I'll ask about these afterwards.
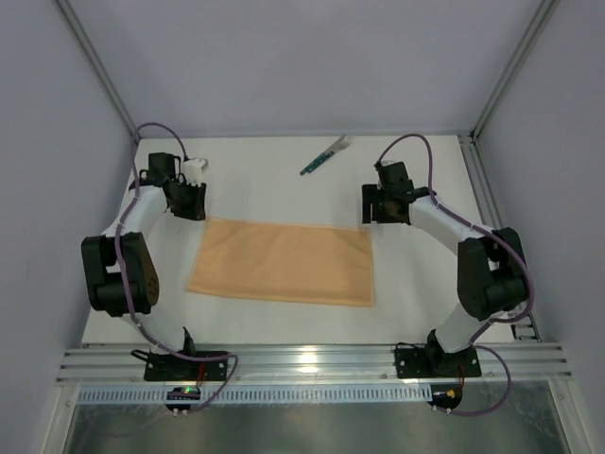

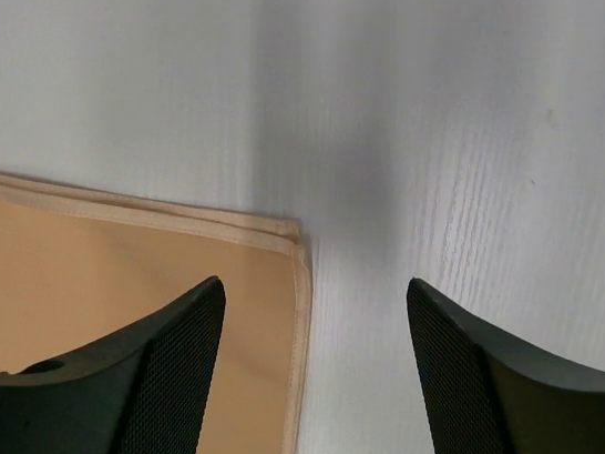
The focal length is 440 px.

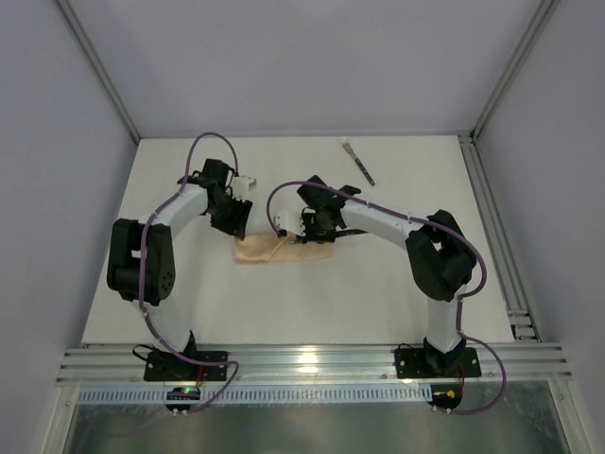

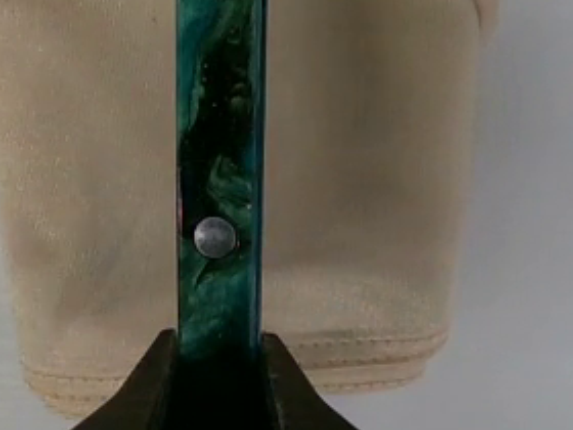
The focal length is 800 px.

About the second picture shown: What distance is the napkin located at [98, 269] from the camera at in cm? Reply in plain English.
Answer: I'd estimate 23.1 centimetres.
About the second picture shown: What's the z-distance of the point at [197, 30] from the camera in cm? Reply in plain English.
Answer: The depth is 19.2 centimetres.
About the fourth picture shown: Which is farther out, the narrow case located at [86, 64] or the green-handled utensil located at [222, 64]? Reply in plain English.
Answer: The narrow case.
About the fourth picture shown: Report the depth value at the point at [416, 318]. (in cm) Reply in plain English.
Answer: The depth is 17.4 centimetres.
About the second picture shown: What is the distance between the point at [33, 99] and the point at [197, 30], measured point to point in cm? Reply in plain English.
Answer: roughly 8.8 centimetres
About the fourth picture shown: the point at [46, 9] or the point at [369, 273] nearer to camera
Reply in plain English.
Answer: the point at [46, 9]
